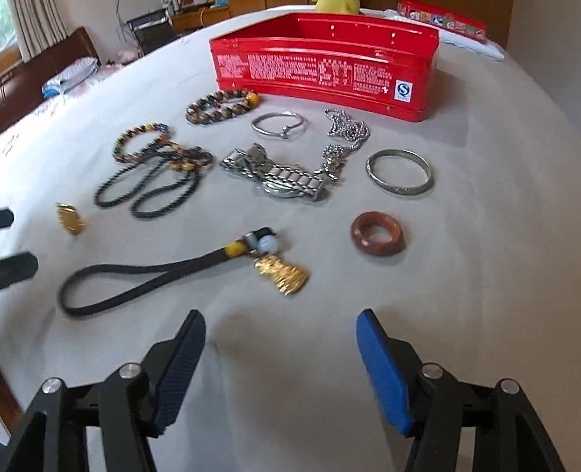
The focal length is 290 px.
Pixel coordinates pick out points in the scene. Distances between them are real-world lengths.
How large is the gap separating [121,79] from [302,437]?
0.639 m

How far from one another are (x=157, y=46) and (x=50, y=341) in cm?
274.1

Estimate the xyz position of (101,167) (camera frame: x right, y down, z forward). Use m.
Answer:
(-0.183, -0.069, 0.230)

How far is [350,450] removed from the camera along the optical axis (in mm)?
90

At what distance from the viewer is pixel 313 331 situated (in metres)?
0.125

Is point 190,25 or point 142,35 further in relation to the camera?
point 190,25

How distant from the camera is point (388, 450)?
8.8cm

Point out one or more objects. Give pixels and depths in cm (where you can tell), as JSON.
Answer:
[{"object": "gold charm", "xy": [283, 275], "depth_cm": 14.1}, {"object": "open red tin box", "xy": [327, 65], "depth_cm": 23.8}, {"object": "metal watch", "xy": [280, 177], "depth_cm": 18.5}, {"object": "red box lid", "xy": [441, 20]}, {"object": "brown ring", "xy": [377, 234]}, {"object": "small gold pendant", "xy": [71, 219], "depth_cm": 16.8}]

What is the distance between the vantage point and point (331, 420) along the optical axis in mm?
99

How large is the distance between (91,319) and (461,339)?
0.650 feet

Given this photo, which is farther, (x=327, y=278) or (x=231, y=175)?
(x=231, y=175)

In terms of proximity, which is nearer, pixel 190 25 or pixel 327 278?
pixel 327 278

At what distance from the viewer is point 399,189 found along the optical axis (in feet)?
0.579

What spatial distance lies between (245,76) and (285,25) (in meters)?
0.199

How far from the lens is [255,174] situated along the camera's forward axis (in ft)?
0.617

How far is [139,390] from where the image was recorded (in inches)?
2.45

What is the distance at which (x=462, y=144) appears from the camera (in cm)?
21.7

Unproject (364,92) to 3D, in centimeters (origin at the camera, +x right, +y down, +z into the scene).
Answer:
(7.1, -13.6, 24.3)
